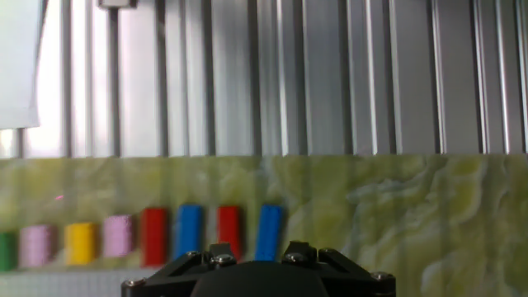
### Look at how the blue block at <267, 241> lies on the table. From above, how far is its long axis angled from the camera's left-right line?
84°

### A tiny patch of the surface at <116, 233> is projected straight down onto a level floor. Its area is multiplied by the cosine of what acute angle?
1°

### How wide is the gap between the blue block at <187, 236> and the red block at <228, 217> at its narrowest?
0.5 inches

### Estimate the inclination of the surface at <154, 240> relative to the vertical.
84°

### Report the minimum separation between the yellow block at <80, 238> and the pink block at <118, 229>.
0.4 inches

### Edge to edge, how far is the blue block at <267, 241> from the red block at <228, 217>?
0.5 inches

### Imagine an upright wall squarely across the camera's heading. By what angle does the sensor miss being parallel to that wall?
86°

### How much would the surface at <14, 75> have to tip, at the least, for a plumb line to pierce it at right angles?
1°

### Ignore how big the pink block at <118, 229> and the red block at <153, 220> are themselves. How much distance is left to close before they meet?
0.4 inches

